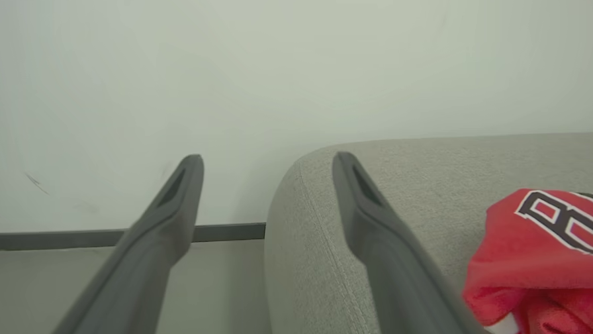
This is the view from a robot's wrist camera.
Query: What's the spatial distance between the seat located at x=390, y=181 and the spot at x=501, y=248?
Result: 16.5 centimeters
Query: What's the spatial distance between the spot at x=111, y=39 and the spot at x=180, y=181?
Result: 57.5 centimeters
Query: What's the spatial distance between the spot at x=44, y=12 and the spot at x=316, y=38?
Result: 46.7 centimeters
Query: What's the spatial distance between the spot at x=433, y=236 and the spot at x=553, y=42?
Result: 59.0 centimeters
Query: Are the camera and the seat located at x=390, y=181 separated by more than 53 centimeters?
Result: No
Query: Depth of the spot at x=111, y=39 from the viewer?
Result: 54.1 centimeters
